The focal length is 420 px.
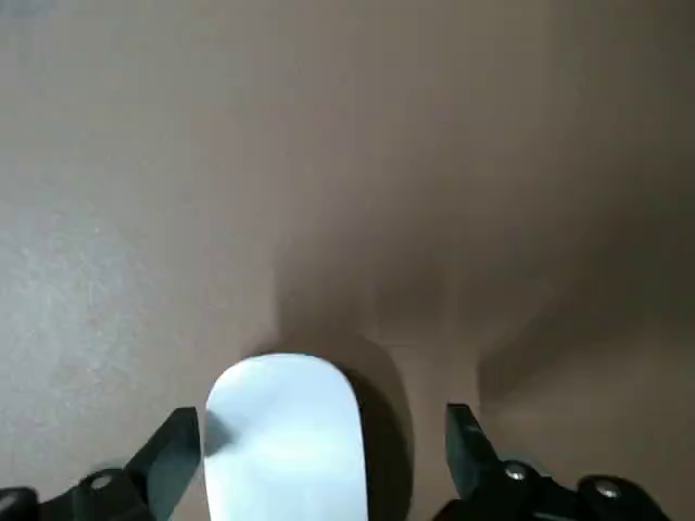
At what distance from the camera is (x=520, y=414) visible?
0.16m

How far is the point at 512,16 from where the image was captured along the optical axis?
0.13 metres

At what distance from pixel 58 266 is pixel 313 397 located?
0.10 meters

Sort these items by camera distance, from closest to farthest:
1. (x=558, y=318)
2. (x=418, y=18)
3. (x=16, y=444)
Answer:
(x=418, y=18), (x=558, y=318), (x=16, y=444)

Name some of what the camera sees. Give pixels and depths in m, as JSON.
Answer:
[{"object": "white mouse", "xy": [283, 434], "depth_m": 0.146}]

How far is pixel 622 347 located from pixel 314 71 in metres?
0.15

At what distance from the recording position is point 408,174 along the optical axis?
0.14 meters

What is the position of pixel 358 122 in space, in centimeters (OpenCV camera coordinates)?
(0.3, -4.6, 13.8)

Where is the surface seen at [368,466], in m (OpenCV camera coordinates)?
(0.008, 0.081, 0.167)

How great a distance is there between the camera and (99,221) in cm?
14.9

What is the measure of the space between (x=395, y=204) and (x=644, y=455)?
138mm

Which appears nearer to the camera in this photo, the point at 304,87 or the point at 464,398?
the point at 304,87

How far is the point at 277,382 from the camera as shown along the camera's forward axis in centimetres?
14.6

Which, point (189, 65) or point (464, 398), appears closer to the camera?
point (189, 65)

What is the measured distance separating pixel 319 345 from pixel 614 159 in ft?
0.39

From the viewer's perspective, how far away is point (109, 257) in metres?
0.15

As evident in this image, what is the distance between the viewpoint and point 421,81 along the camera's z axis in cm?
13.4

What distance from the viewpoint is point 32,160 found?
0.14 meters
